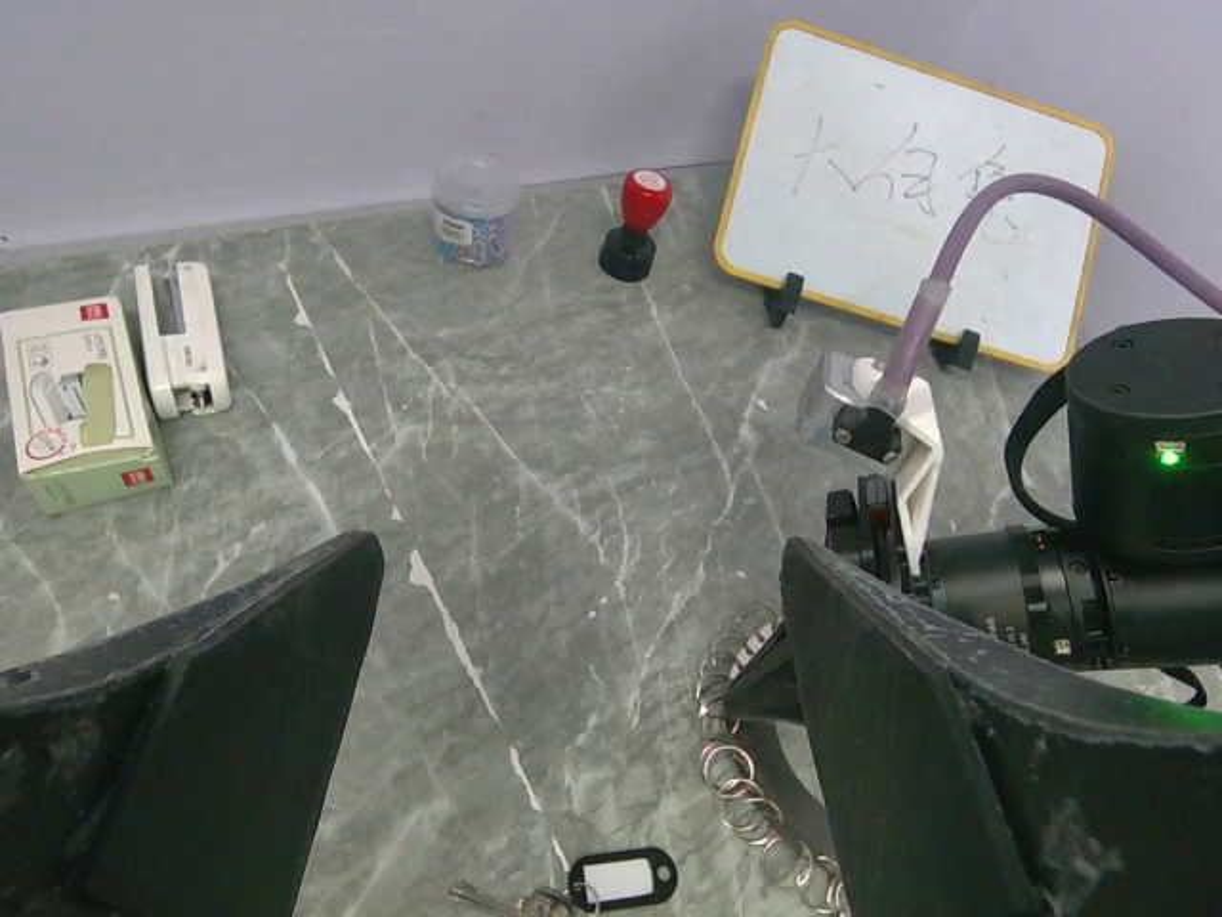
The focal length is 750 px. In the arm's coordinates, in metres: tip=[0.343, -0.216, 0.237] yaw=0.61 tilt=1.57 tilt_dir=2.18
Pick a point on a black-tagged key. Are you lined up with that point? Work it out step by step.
Black-tagged key: at (615, 881)
Spot straight below the gripper: (491, 837)
Gap right in the picture ≈ 0.054 m
Gap up in the picture ≈ -0.015 m
Picture right, in the arm's axes = (cos(yaw), sin(yaw)) = (cos(0.61), sin(0.61)) = (0.820, 0.573)
Picture up, in the arm's axes = (-sin(yaw), cos(yaw)) = (-0.573, 0.820)
Move = gap right × picture right + gap up × picture up = 0.054 × (0.820, 0.573) + (-0.015) × (-0.573, 0.820) = (0.053, 0.019) m
New position = tip + move = (0.343, -0.216) + (0.053, 0.019) = (0.396, -0.197) m
Length of the move = √(0.053² + 0.019²) = 0.056 m
Lined up (within 0.02 m)? 0.056 ≥ 0.02, so no
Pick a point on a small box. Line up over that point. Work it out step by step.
Small box: at (77, 405)
Spot straight below the gripper: (491, 837)
Gap right in the picture ≈ -0.221 m
Gap up in the picture ≈ 0.163 m
Picture right, in the arm's axes = (cos(yaw), sin(yaw)) = (cos(0.61), sin(0.61)) = (0.820, 0.573)
Picture up, in the arm's axes = (-sin(yaw), cos(yaw)) = (-0.573, 0.820)
Move = gap right × picture right + gap up × picture up = -0.221 × (0.820, 0.573) + 0.163 × (-0.573, 0.820) = (-0.275, 0.007) m
New position = tip + move = (0.343, -0.216) + (-0.275, 0.007) = (0.068, -0.209) m
Length of the move = √((-0.275)² + 0.007²) = 0.275 m
Lined up to begin with (within 0.02 m)? 0.275 ≥ 0.02, so no
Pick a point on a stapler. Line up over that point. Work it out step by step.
Stapler: at (182, 341)
Spot straight below the gripper: (491, 837)
Gap right in the picture ≈ -0.196 m
Gap up in the picture ≈ 0.224 m
Picture right, in the arm's axes = (cos(yaw), sin(yaw)) = (cos(0.61), sin(0.61)) = (0.820, 0.573)
Picture up, in the arm's axes = (-sin(yaw), cos(yaw)) = (-0.573, 0.820)
Move = gap right × picture right + gap up × picture up = -0.196 × (0.820, 0.573) + 0.224 × (-0.573, 0.820) = (-0.289, 0.071) m
New position = tip + move = (0.343, -0.216) + (-0.289, 0.071) = (0.054, -0.145) m
Length of the move = √((-0.289)² + 0.071²) = 0.298 m
Lined up to begin with (within 0.02 m)? 0.298 ≥ 0.02, so no
